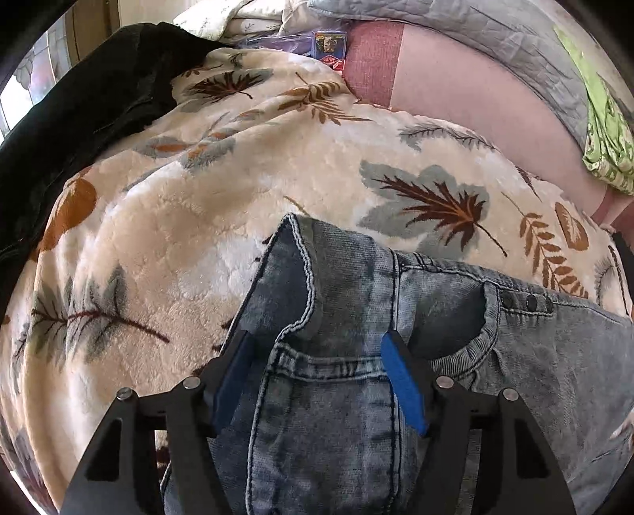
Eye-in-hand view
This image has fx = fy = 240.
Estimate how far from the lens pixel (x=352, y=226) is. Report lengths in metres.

0.168 m

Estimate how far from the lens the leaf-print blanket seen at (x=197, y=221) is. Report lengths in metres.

0.141 m

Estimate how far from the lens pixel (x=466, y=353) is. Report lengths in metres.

0.112 m

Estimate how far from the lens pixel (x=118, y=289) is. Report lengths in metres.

0.108 m

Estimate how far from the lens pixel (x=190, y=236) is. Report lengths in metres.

0.137 m

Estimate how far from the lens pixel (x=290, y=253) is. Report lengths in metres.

0.134 m

